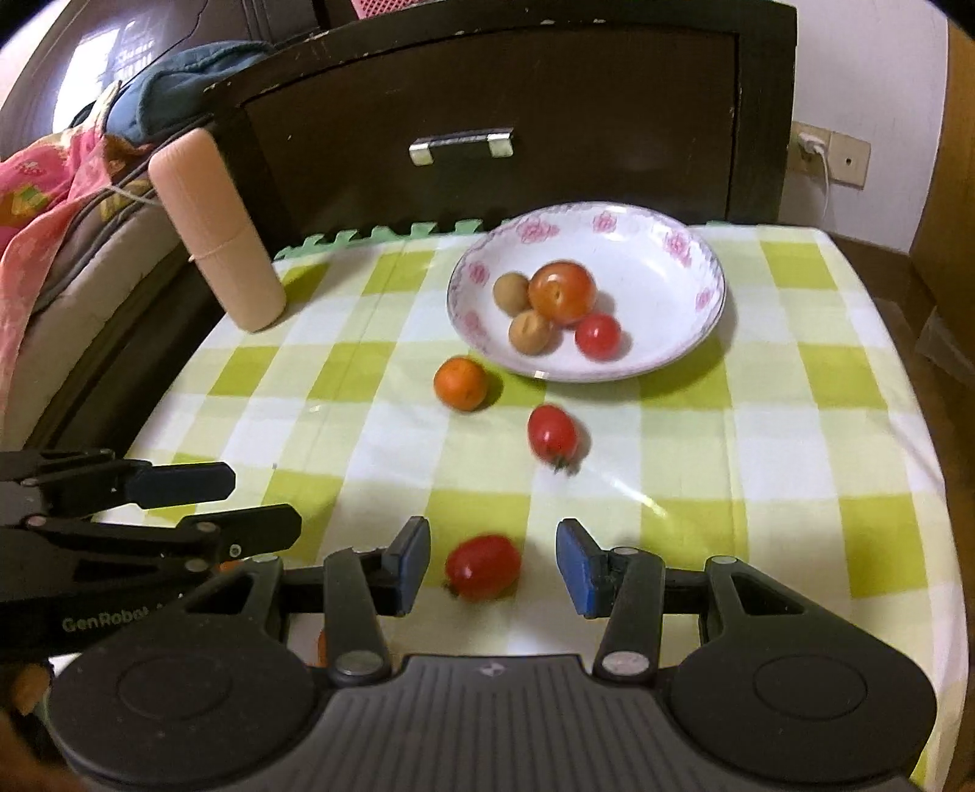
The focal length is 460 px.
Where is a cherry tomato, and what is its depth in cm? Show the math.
Pixel: (553, 433)
Edges: (529, 415), (574, 454)
Size in pixels = √((574 − 529)² + (454 − 415)²) = 60 px
Real size ≈ 3.2 cm
Distance = focal length × real size / size in pixels = 460 × 3.2 / 60 = 24.5 cm
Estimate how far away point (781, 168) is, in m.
0.270
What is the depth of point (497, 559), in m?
0.194
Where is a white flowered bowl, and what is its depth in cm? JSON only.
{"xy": [671, 293], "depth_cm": 28.4}
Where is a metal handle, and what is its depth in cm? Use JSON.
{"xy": [462, 145], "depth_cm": 32.6}
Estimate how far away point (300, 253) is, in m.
0.440
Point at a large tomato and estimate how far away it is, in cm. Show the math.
Pixel: (561, 291)
Edges: (539, 269), (586, 315)
Size in pixels = √((586 − 539)² + (315 − 269)²) = 66 px
Real size ≈ 4.0 cm
Distance = focal length × real size / size in pixels = 460 × 4.0 / 66 = 27.9 cm
